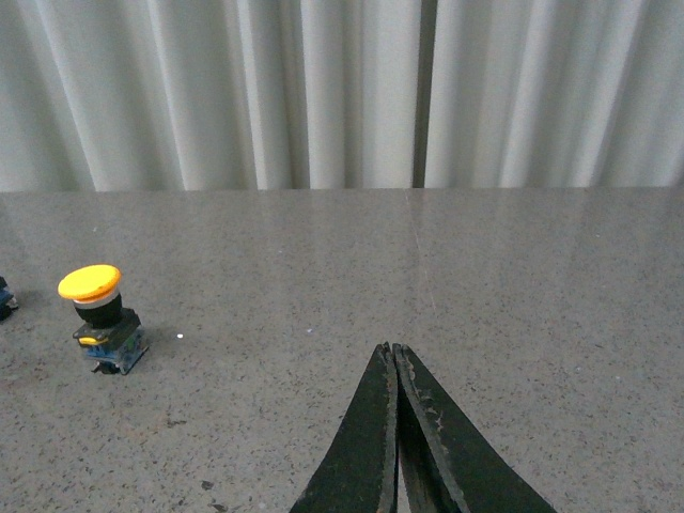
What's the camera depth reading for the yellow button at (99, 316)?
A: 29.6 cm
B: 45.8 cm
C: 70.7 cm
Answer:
A
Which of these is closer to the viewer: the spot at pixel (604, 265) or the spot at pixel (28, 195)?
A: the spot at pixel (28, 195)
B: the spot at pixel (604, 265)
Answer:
B
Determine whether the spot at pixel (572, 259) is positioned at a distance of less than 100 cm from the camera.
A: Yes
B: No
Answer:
A
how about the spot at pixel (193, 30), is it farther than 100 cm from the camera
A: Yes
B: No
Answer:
B
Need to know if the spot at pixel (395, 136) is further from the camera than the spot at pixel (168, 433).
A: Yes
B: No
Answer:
A
